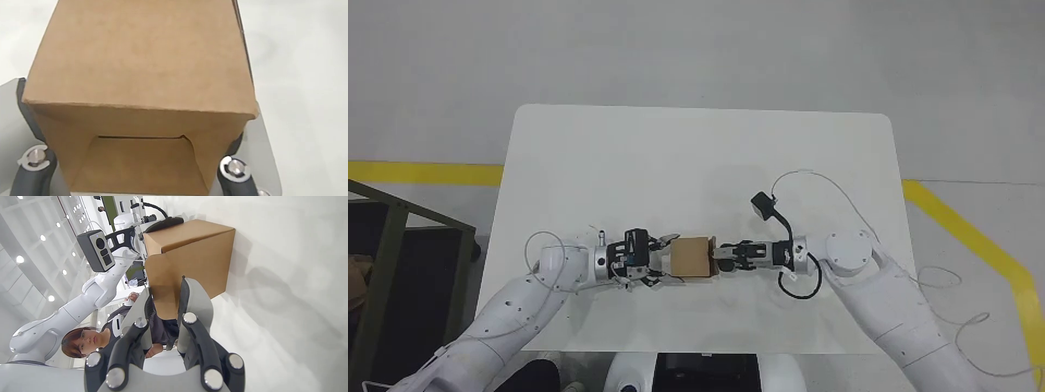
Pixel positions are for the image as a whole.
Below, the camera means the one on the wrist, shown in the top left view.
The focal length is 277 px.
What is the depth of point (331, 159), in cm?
16.4
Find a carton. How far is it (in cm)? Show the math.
Location: (140, 55)
Edge pixels: (25, 84), (254, 91)
Span in the image = √((254 − 25)² + (91 − 84)²) = 229 px
True span ≈ 8.0 cm
Distance from the camera = focal length × true span ÷ span in the image = 277 × 8.0 ÷ 229 = 9.7 cm
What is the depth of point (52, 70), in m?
0.100
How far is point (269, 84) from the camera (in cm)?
20.0
